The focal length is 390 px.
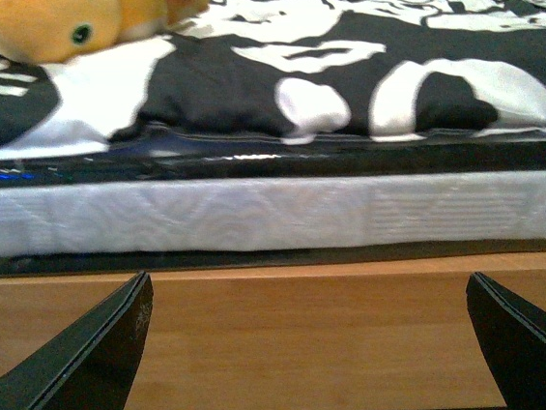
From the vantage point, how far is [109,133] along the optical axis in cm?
24.7

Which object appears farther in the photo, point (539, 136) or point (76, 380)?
point (539, 136)

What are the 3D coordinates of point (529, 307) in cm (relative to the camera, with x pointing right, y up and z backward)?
(5.5, -2.2, -8.2)

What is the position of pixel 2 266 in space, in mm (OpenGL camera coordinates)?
(-200, -45, -284)

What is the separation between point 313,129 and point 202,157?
0.246 feet

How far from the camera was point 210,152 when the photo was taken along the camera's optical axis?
0.251 meters

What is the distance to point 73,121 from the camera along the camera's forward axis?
0.246 metres

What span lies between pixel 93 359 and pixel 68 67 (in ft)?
0.908

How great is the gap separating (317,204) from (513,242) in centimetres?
15.2

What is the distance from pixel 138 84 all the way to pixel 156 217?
0.096m

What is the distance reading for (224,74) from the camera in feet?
0.926

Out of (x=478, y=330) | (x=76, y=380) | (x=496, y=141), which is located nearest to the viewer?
(x=76, y=380)

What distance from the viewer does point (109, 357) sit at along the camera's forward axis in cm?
7.8

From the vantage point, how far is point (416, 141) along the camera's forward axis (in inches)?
9.86

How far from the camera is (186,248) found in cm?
28.0

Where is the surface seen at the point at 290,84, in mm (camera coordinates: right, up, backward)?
(12, 84, -268)

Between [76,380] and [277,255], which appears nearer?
[76,380]

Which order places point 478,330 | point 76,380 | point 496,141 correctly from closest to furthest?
point 76,380, point 478,330, point 496,141

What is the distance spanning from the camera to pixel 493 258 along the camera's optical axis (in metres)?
0.278

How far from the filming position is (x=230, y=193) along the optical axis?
25.9cm

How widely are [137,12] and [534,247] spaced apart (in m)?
0.377

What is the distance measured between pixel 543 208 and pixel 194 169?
0.246 meters

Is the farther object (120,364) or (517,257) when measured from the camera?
(517,257)
